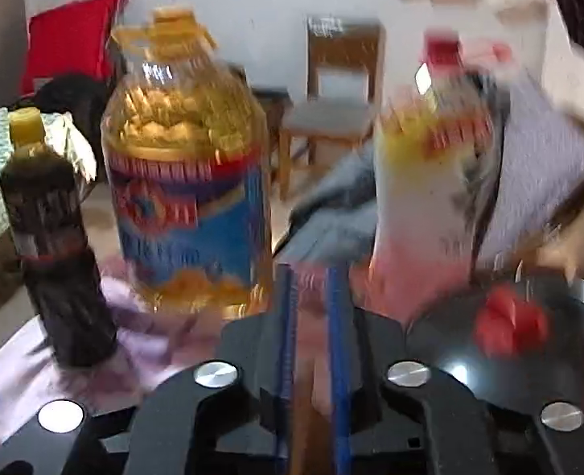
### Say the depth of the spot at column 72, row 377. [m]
0.477 meters.

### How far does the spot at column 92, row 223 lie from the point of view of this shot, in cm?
223.0 centimeters.

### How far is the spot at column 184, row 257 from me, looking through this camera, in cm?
47.4 centimeters.

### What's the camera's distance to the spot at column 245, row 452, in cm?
7.2 centimeters.

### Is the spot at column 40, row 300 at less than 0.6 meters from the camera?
Yes.

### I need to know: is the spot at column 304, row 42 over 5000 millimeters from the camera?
No.

